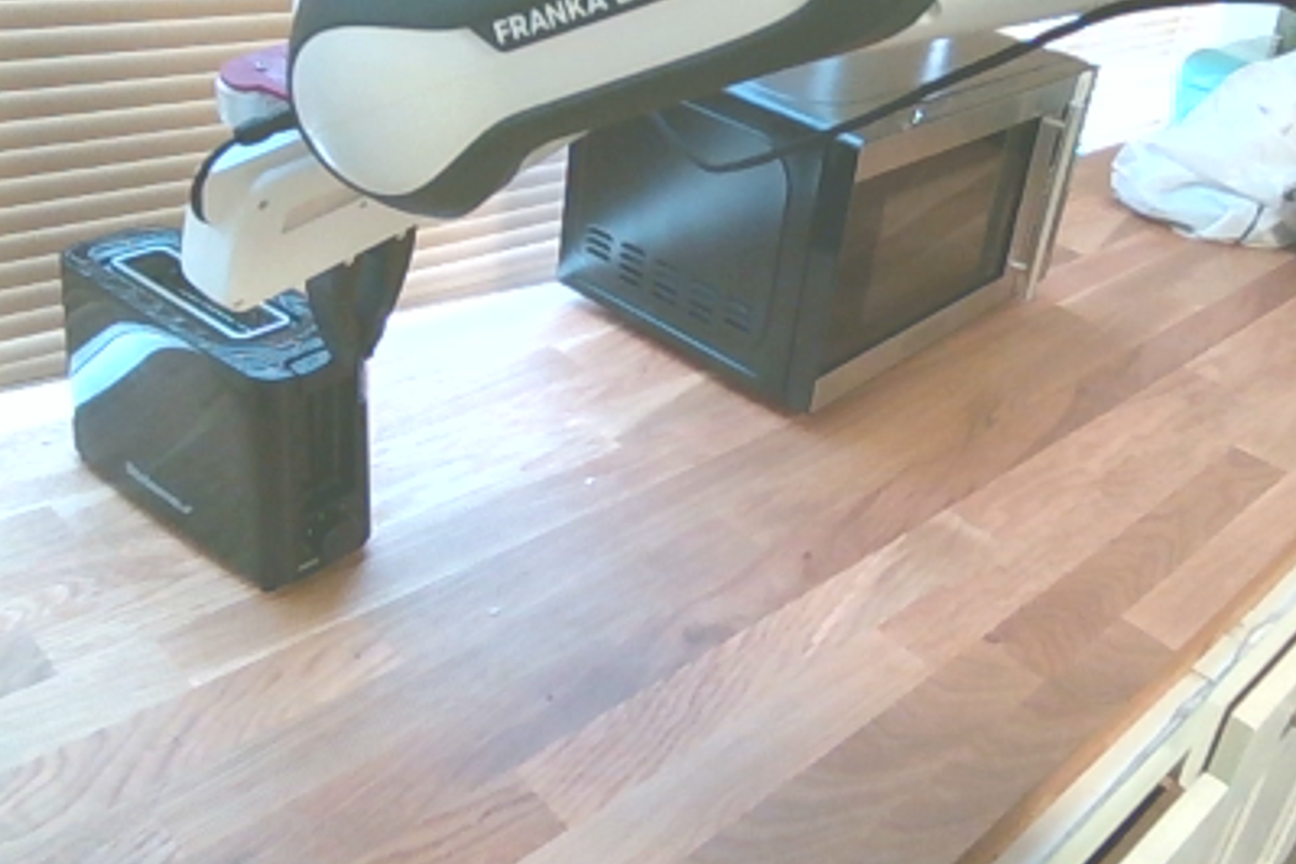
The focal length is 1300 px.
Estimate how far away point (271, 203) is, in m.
0.579
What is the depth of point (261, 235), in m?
0.587
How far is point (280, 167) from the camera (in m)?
0.579
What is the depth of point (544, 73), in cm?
43.0
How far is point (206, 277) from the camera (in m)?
0.597
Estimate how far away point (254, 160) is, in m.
0.576
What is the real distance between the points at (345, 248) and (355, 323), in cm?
7.5
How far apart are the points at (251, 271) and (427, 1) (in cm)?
22.0
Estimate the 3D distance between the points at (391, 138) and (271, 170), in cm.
15.0
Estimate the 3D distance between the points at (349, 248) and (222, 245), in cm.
7.6
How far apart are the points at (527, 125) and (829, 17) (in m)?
0.115
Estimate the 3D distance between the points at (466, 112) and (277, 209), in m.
0.185
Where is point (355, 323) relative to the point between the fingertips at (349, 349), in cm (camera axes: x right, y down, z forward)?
1.4, -1.6, -3.2
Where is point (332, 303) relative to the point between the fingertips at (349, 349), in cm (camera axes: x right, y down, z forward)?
0.9, -2.7, -5.3
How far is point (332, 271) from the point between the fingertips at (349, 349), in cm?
9.1
